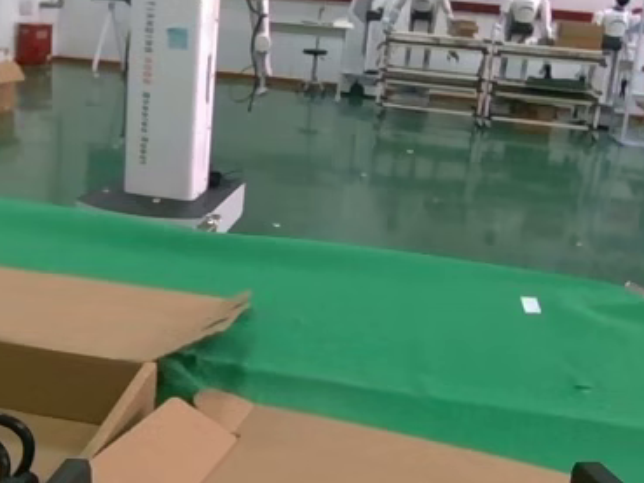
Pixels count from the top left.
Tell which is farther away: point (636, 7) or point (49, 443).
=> point (636, 7)
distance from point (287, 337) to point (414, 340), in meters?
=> 0.11 metres
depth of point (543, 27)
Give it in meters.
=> 5.79 metres
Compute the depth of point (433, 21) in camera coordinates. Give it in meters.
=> 6.04 metres
